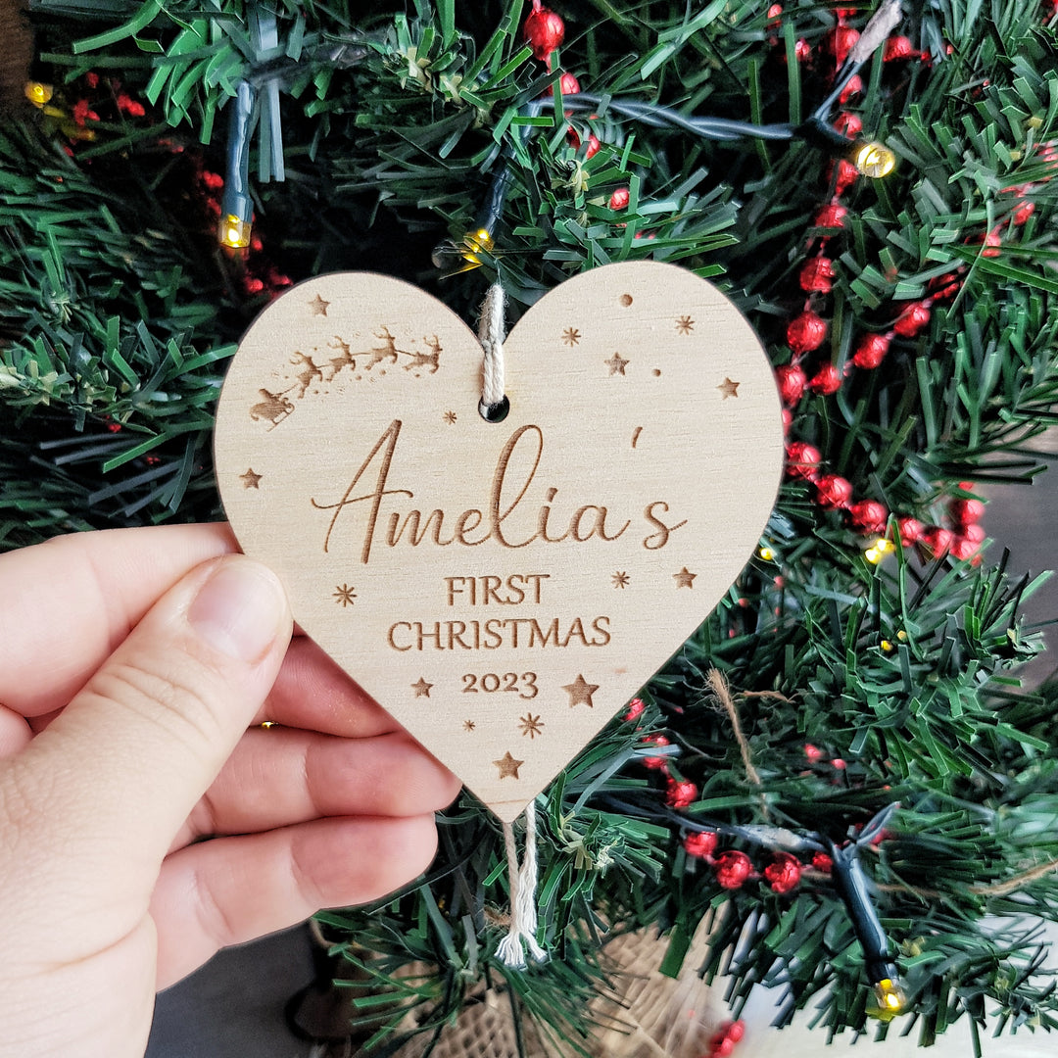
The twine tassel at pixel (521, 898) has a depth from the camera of 19.8 cm.
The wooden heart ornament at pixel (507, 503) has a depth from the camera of 19.4 cm.
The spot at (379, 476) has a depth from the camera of 19.3 cm.
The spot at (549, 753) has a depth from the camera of 20.0 cm.
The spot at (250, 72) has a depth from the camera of 18.7 cm.
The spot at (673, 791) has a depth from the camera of 21.7 cm.
